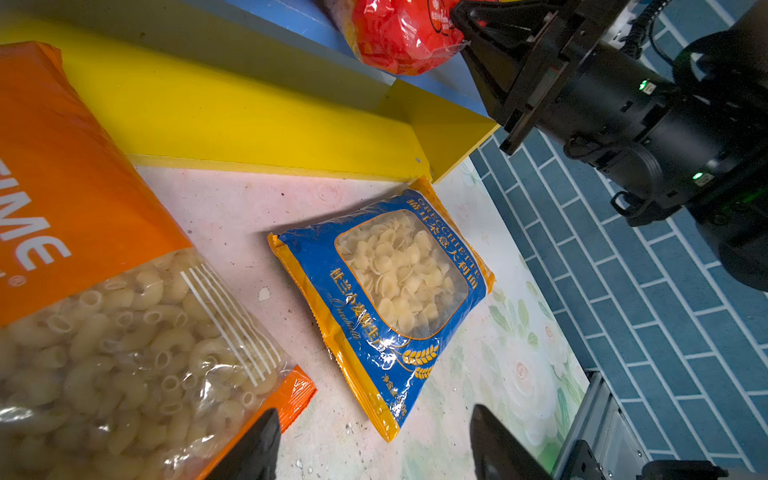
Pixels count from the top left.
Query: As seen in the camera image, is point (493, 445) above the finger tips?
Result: No.
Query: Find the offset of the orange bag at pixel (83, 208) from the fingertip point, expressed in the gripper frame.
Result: The orange bag at pixel (83, 208) is 15.2 centimeters left, 4.8 centimeters up and 8.0 centimeters forward.
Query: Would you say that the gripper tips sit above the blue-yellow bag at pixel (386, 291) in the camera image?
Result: No.
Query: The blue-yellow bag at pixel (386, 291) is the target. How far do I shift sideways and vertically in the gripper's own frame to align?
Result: The alignment correction needed for the blue-yellow bag at pixel (386, 291) in gripper coordinates is 1.4 centimeters right and 4.7 centimeters down.
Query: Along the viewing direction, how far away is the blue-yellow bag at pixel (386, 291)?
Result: About 25.0 centimeters.
